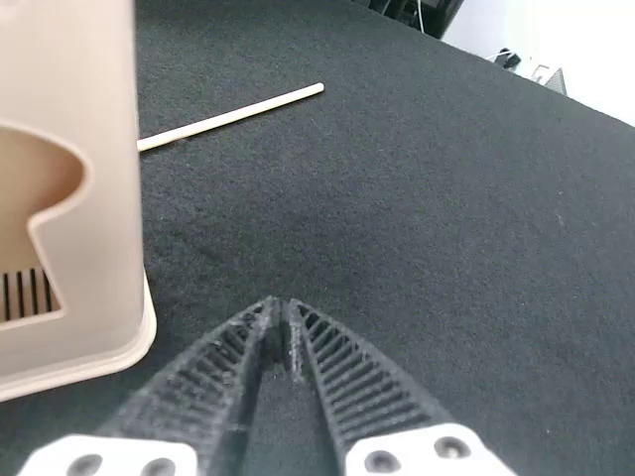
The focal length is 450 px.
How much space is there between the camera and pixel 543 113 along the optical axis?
359 millimetres

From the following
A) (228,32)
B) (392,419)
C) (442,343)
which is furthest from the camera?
(228,32)

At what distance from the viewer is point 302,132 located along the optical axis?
0.276 metres

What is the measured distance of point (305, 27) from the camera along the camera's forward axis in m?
0.349

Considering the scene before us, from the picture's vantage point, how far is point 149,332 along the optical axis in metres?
0.182

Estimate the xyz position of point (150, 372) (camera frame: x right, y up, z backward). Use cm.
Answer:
(-6.3, -5.5, -17.6)

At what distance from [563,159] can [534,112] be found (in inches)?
1.98

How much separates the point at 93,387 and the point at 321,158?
16.6cm

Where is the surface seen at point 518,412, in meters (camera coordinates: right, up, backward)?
(0.093, -0.082, -0.204)

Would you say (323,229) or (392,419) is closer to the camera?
(392,419)

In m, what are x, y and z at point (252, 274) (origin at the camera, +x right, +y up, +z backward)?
(-0.028, -0.020, -0.212)

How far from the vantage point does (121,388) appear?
0.562 feet

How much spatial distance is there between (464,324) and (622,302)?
0.108 metres

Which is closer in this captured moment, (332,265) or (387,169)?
(332,265)

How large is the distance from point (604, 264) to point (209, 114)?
0.254m

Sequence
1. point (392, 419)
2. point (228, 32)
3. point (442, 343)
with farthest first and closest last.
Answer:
point (228, 32) → point (442, 343) → point (392, 419)

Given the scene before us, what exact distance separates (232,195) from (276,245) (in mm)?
37

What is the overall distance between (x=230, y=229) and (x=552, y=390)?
17.2cm

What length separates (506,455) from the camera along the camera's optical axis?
0.628 feet

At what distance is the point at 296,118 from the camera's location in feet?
0.923

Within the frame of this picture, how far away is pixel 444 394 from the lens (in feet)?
0.658

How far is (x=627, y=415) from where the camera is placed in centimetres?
21.7

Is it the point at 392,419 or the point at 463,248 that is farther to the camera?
the point at 463,248
